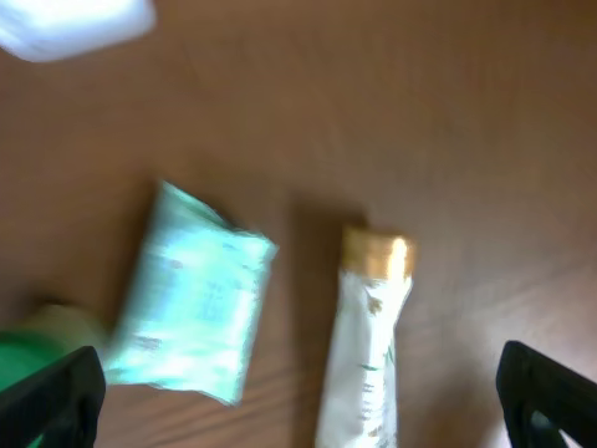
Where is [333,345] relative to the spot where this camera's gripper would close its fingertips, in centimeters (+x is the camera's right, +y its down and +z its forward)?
(2.6, 5.5, 19.9)

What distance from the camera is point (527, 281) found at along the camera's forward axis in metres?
0.34

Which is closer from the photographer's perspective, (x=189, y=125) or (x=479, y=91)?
(x=189, y=125)

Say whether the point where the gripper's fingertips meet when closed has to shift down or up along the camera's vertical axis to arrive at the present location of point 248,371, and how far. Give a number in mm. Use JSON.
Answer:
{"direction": "down", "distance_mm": 71}

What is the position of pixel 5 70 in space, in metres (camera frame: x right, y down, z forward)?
(-0.185, -0.097, 0.255)

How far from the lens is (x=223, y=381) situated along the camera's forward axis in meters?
0.26

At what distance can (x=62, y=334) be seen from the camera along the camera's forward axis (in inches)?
8.62

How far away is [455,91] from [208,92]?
19.2 centimetres

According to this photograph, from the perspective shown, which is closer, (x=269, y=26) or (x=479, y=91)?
(x=269, y=26)

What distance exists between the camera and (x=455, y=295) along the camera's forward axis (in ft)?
1.05

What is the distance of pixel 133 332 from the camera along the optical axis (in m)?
0.25

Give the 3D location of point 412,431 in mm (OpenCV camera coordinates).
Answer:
(90, 164, 315)

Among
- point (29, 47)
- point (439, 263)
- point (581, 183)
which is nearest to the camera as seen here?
point (29, 47)

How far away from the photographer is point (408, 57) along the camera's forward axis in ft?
1.02

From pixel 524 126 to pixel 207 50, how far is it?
0.854 feet

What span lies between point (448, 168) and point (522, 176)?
7.0 centimetres

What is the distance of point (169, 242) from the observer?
0.813 ft

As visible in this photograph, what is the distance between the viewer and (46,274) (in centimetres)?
26.2

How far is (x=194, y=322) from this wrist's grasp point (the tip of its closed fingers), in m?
0.17

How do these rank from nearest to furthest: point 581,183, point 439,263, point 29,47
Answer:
point 29,47, point 439,263, point 581,183

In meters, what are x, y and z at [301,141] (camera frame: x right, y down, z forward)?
(0.002, -0.060, 0.295)

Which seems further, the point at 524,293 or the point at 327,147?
the point at 524,293

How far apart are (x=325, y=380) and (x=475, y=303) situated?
0.14m

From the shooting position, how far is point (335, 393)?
0.916 feet

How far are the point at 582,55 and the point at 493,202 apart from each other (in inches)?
6.21

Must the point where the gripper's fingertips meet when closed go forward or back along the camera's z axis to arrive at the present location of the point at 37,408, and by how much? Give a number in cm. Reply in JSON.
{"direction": "back", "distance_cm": 2.3}

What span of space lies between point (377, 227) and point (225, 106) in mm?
142
